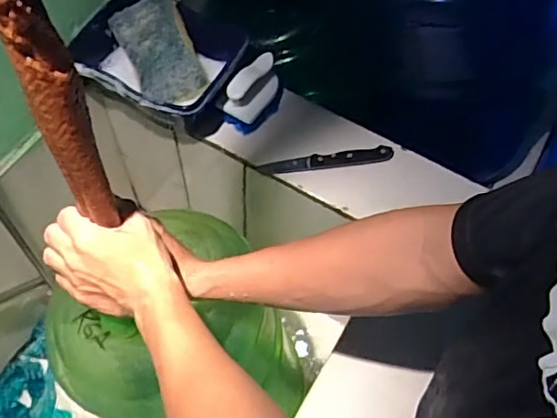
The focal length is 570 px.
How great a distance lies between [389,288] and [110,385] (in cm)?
30.7

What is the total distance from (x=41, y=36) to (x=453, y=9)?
491 millimetres

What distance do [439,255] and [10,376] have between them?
78.9 cm

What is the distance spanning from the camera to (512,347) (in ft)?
1.115

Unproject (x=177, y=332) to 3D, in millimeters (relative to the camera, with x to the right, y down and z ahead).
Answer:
(-76, 93, 429)

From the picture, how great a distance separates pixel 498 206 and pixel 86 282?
1.118ft

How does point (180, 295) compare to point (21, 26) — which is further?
point (180, 295)

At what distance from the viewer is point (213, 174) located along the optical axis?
109.0cm

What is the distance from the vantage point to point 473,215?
41.7 cm

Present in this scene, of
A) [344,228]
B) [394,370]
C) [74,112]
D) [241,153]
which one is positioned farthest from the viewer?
[241,153]

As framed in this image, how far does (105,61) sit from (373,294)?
54.0cm

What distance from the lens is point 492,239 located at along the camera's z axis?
0.403m

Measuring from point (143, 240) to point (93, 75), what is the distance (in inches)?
12.09

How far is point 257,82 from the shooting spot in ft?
2.461

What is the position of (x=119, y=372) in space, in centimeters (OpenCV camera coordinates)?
(-16.1, 16.6, 57.5)

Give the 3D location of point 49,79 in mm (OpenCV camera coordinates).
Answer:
(-146, -83, 362)

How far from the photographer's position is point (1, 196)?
735 millimetres

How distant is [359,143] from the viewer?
779mm

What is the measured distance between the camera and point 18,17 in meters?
0.321

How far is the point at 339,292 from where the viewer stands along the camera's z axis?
0.489m

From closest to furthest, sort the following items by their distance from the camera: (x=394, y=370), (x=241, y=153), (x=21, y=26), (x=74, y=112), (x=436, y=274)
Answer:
(x=21, y=26), (x=74, y=112), (x=436, y=274), (x=394, y=370), (x=241, y=153)

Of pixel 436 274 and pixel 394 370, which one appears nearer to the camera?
pixel 436 274

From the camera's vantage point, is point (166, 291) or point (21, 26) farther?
point (166, 291)
